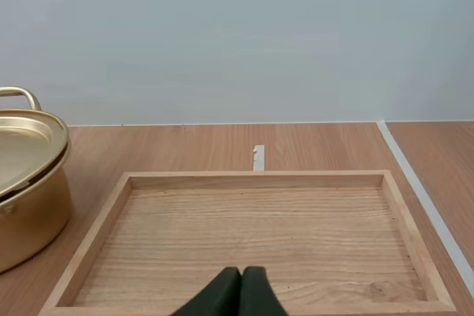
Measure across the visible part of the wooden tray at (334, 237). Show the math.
Real size: about 26.1 cm
Edge pixels: (73, 256), (427, 251)
Size in the image = sqrt((427 - 73)^2 + (256 - 251)^2) = 354 px
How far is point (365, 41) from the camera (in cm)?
41.6
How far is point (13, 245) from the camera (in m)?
0.263
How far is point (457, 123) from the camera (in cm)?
48.1
